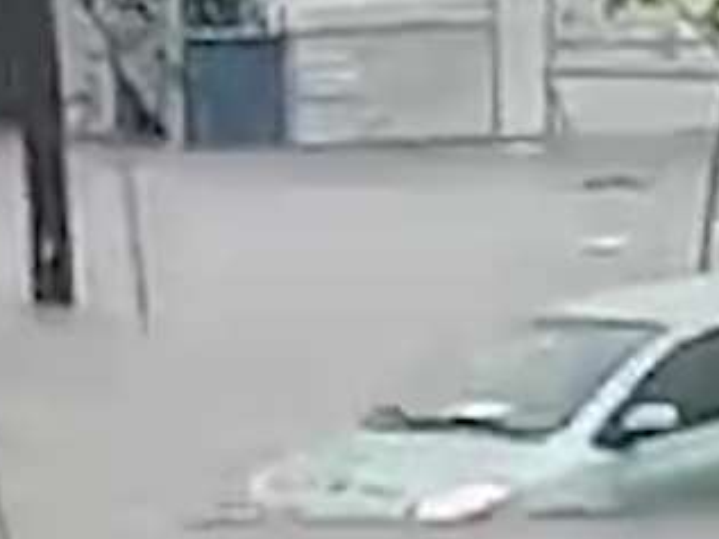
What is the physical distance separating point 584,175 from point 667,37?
4913 millimetres

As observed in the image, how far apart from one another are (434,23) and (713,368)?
3053 centimetres

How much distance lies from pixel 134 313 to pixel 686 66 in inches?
703

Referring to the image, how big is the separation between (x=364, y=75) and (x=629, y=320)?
97.9 ft

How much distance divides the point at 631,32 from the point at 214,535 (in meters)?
30.8

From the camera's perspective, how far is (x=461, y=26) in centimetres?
5165

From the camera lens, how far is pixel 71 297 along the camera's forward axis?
107ft

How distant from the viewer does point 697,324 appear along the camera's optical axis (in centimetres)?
2136

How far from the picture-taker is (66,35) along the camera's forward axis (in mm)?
52201

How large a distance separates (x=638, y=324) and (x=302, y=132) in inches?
1141

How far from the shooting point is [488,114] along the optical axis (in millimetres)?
51163

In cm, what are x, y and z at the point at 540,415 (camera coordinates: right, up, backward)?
(68, -55, -2097)

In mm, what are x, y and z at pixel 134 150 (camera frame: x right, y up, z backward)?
(-1969, 1045, -49476)

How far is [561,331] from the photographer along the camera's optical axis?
70.7 ft

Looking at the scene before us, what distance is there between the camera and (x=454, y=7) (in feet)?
170

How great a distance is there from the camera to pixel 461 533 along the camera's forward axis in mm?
19724

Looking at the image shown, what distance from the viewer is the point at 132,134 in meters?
51.0

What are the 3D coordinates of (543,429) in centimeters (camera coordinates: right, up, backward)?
(68, -59, -2087)
